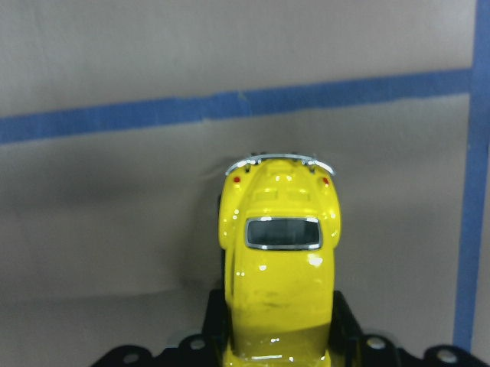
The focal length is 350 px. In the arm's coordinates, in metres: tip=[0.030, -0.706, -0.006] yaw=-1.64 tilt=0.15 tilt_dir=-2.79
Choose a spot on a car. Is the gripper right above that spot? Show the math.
Car: at (279, 227)
Spot straight below the gripper: (273, 304)
Gap right in the image ≈ -0.001 m
Gap up in the image ≈ 0.050 m
Image right, in the arm's axes = (cos(yaw), sin(yaw)) = (cos(-1.64), sin(-1.64)) = (-0.069, -0.998)
Image up, in the arm's axes = (-sin(yaw), cos(yaw)) = (0.998, -0.069)
Move = gap right × image right + gap up × image up = -0.001 × (-0.069, -0.998) + 0.050 × (0.998, -0.069) = (0.050, -0.002) m
Target = tip + move = (0.030, -0.706) + (0.050, -0.002) = (0.080, -0.708) m
Length of the move = √(0.050² + (-0.002)²) = 0.050 m
Lined up (within 0.02 m)? 0.050 ≥ 0.02, so no
